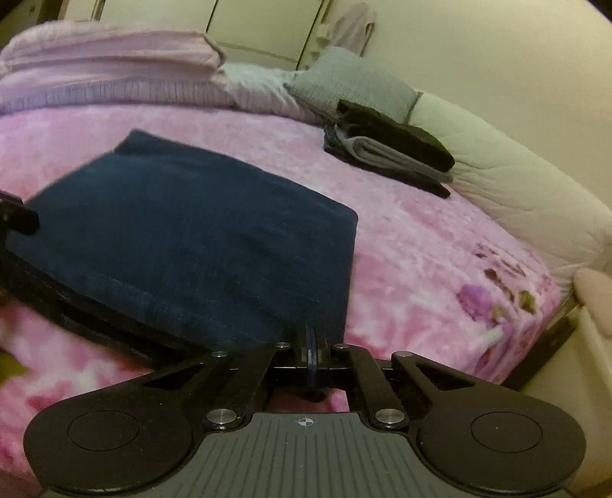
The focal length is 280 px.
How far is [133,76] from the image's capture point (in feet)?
1.706

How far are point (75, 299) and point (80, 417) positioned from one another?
0.305 feet

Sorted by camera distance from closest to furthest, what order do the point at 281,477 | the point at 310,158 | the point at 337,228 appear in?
1. the point at 281,477
2. the point at 337,228
3. the point at 310,158

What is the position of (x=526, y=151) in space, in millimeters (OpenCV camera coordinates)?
(670, -345, 593)

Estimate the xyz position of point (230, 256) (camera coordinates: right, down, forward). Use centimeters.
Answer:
(-4.2, -0.6, 16.3)

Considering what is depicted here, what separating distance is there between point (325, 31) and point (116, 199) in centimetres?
232.8

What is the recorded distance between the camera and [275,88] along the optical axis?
74.5cm

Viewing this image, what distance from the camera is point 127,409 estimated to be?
0.172ft

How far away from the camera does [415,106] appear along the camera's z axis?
0.907m

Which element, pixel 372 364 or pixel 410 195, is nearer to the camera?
pixel 372 364

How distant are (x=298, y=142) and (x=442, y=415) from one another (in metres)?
0.656

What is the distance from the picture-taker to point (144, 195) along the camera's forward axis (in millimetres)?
185

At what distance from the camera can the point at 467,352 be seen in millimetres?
221

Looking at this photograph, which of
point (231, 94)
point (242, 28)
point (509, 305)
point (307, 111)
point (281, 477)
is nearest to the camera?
point (281, 477)

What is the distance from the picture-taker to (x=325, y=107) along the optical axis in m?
0.795

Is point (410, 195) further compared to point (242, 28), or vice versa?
point (242, 28)

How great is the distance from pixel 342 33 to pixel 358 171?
1686mm

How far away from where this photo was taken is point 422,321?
233 mm

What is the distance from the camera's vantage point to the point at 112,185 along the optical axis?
18.6 centimetres

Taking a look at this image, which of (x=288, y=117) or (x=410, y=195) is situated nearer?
(x=410, y=195)

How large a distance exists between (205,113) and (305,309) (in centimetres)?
68.6

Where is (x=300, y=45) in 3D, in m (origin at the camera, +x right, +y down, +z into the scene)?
(-0.013, -1.876, 1.866)

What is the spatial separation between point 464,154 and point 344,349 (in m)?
0.878
